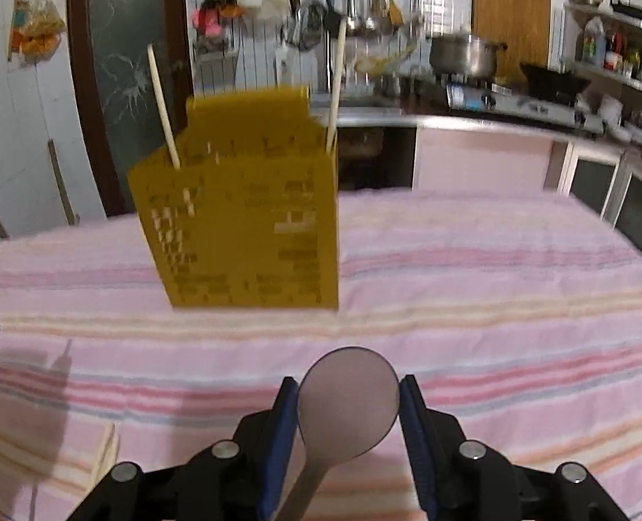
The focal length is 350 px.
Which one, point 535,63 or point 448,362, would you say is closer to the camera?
point 448,362

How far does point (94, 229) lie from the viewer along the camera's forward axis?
427mm

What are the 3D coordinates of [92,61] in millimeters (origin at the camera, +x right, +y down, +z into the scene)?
(-1093, -969, 1180)

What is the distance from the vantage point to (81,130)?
136.2 cm

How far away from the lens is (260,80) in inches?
52.66

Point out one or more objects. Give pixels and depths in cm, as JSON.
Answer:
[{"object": "holder", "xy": [244, 223], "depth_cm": 24.1}, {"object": "kitchen counter", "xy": [496, 126], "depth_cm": 91.7}, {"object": "dark spoon", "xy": [346, 403], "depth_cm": 11.1}]

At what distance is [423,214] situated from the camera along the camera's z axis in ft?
1.269

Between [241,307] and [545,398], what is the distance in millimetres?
245

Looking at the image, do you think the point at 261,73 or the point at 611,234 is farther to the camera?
the point at 261,73

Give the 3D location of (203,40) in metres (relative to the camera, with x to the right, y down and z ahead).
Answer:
(-0.452, -0.833, 1.068)

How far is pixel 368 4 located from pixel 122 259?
1.332 metres

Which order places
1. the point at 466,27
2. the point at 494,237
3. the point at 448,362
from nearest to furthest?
the point at 448,362 → the point at 494,237 → the point at 466,27

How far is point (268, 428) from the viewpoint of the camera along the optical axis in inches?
3.43

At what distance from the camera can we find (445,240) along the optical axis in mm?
344

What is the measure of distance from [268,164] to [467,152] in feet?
3.301

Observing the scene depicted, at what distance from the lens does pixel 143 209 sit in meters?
0.238

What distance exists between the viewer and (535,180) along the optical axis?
43.84 inches

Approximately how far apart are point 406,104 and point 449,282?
98.7 centimetres
